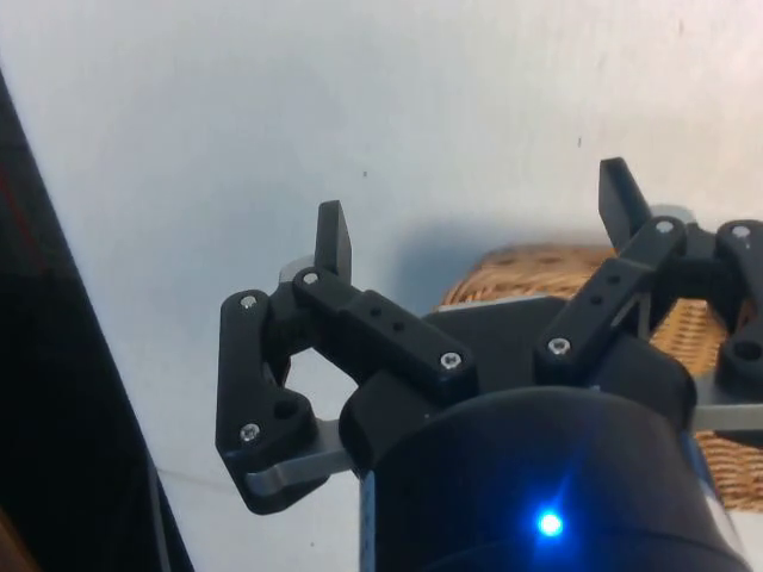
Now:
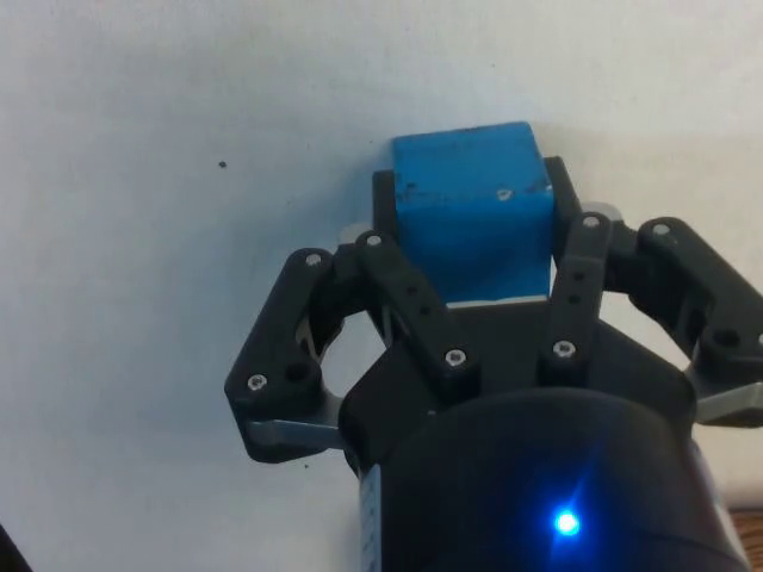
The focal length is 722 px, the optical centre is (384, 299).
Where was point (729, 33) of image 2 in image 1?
out of view
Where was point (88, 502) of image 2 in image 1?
[152, 205]
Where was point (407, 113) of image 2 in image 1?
out of view
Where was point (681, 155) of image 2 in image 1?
out of view
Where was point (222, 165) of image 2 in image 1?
out of view
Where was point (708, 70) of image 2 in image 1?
out of view
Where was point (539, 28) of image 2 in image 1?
out of view
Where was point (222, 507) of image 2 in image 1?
[279, 222]
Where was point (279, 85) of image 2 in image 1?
out of view
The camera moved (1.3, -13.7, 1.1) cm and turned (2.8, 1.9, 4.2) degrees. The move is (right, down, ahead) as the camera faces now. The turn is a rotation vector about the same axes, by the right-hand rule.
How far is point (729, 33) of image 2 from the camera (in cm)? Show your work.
In image 1: out of view, so can't triangulate
Estimated depth ~ 24.2 cm
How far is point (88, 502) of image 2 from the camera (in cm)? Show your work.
In image 1: (152, 205)
Lens distortion: small
With the camera's turn undone = (152, 205) rotated by (-2.8, -1.9, -4.2) degrees = (121, 258)
Disparity in y = 258 - 502 = -244 px
Pixels from centre = 258 - 299 = -41 px
Depth = (focal length * move down - pixels from centre * move ahead) / disparity = (722 * (-13.7) - (-41) * 1.1) / (-244) = (-9891.4 - (-45.1)) / (-244) = -9846.3 / (-244) = 40.4 cm
